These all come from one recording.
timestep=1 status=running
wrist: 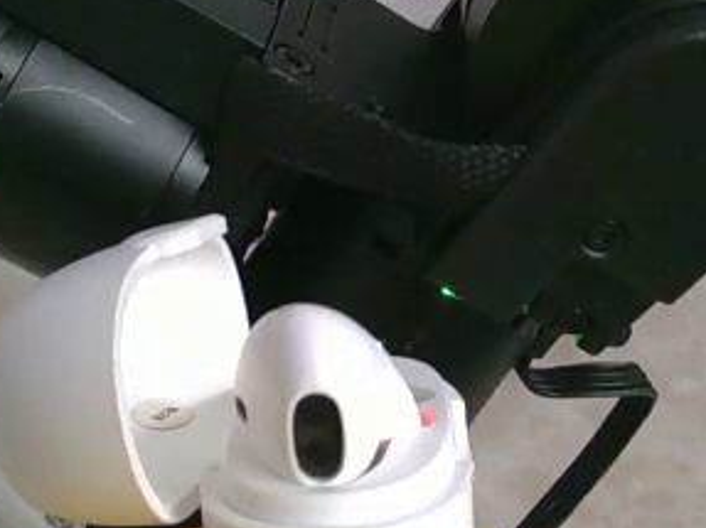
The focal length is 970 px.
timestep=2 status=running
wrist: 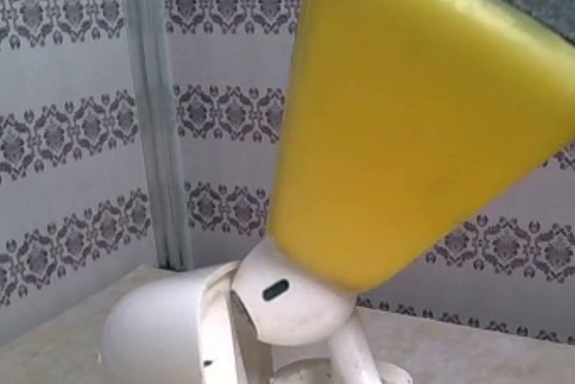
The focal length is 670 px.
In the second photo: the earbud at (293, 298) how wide Approximately 1.6 centimeters.
